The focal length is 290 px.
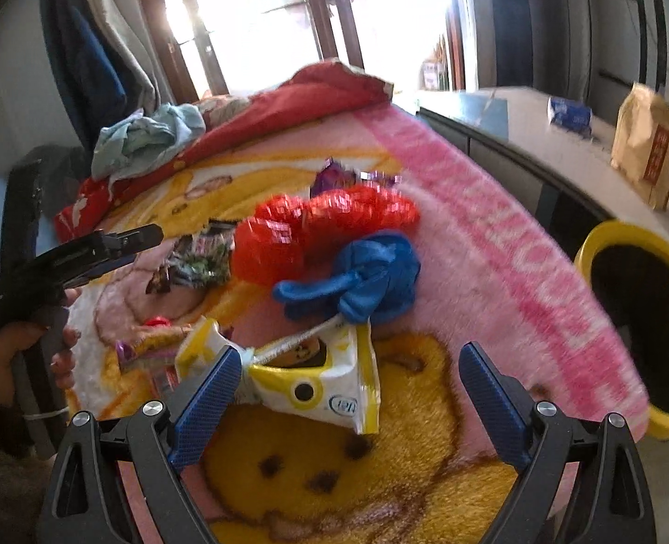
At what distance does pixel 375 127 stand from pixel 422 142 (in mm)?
92

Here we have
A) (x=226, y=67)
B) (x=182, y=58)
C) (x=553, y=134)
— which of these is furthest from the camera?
(x=226, y=67)

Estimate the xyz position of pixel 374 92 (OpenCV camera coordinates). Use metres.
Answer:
(0.067, -0.317, 0.435)

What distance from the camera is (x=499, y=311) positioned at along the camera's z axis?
154 millimetres

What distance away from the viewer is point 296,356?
15.2 centimetres

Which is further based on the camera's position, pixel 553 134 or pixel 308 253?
pixel 553 134

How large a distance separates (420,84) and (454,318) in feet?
10.23

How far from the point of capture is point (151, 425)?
60 millimetres

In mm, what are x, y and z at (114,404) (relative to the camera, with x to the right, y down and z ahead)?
(-177, 105, 161)

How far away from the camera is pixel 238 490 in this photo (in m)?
0.12

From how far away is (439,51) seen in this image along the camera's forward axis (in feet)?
6.67

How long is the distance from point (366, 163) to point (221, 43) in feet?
4.96

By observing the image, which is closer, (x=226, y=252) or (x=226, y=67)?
(x=226, y=252)

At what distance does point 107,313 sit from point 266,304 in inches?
8.07

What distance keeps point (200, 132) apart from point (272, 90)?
17.0cm

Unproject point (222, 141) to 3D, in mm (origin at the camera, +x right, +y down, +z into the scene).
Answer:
(-202, -231, 448)

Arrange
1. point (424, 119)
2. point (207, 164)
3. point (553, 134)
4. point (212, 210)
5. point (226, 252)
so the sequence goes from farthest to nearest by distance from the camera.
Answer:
point (424, 119) → point (553, 134) → point (207, 164) → point (212, 210) → point (226, 252)

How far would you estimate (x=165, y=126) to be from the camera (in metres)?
0.45

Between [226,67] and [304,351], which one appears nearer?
[304,351]

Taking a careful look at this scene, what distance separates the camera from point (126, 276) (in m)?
0.27

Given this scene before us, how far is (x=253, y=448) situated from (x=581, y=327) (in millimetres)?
209

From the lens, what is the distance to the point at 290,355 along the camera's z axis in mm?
151

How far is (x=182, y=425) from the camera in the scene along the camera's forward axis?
65mm
